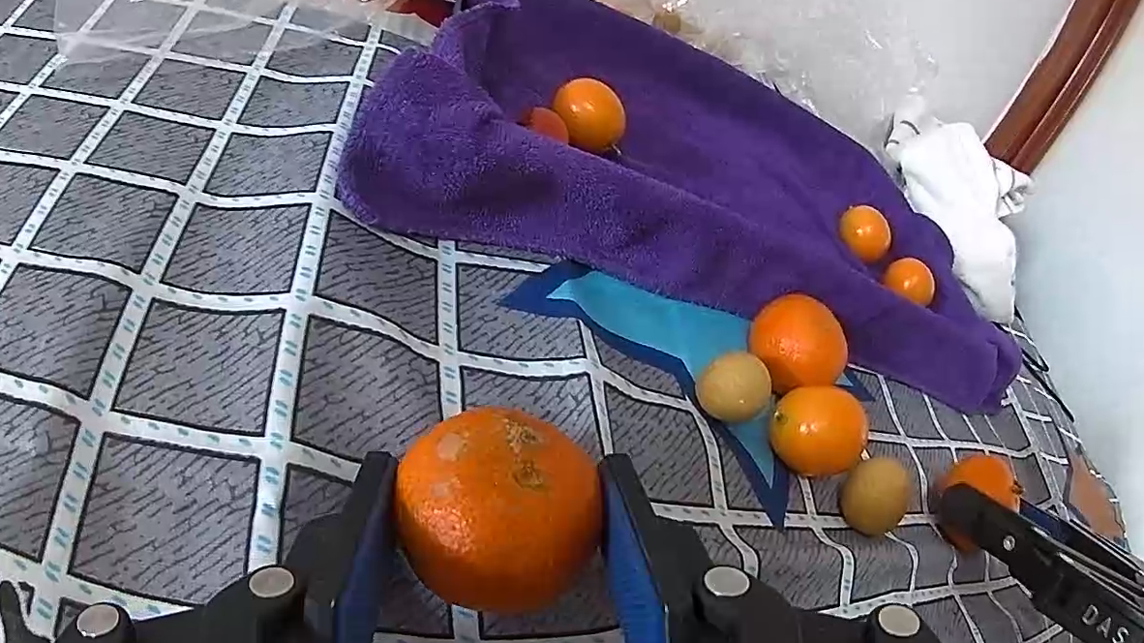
Test: the mandarin at (499, 510) width greater than 0.077 m?
Answer: Nope.
What's the distance from my viewpoint to the mandarin at (499, 510)? Tell me briefly.
Answer: It's about 0.10 m away.
camera to the cloth at (23, 247) distance pls
Tell me briefly.
Answer: I'd say 0.12 m.
